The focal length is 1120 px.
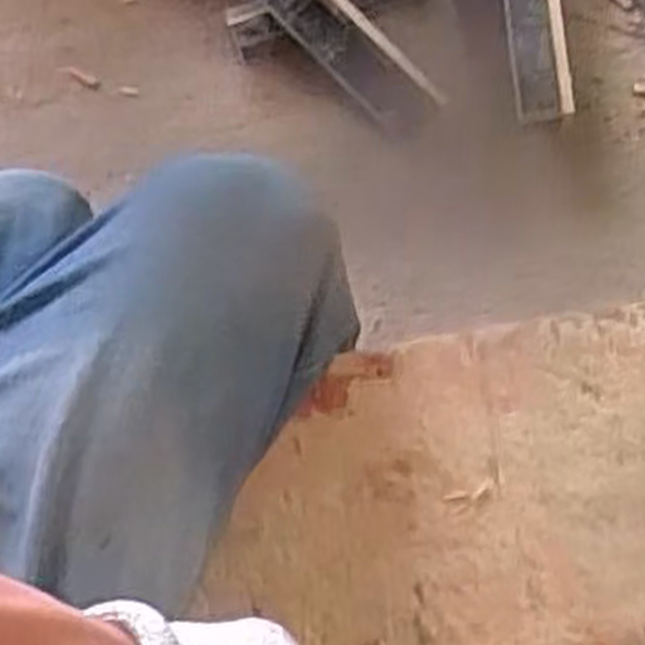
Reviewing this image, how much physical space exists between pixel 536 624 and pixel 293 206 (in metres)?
0.217

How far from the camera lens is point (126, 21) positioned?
144.6 centimetres

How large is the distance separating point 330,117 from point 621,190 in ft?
1.169

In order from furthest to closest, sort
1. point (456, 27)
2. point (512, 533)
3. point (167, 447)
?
1. point (456, 27)
2. point (512, 533)
3. point (167, 447)

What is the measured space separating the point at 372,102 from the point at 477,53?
0.134m

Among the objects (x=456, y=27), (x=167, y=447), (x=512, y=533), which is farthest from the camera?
(x=456, y=27)

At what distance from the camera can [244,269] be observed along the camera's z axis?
19.08 inches

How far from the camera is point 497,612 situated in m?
0.478

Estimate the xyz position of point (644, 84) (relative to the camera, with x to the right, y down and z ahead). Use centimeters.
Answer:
(37.2, -27.5, 128.8)

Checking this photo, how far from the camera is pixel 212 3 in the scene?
140.0 cm

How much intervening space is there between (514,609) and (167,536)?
155 mm

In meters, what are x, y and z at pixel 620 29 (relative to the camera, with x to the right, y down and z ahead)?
(0.348, -0.341, 1.303)

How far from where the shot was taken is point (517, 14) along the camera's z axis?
4.229 feet

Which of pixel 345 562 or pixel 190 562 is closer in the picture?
pixel 190 562

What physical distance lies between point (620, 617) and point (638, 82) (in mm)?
944

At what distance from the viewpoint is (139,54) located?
1.418m

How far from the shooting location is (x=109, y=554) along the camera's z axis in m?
0.428

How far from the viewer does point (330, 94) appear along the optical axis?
134.7 centimetres

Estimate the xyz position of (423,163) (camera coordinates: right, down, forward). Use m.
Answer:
(0.119, -0.186, 1.313)

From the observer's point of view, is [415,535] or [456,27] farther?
[456,27]

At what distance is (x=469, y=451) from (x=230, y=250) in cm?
14.2

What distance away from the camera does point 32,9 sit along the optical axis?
4.773ft

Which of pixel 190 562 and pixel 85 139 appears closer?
pixel 190 562
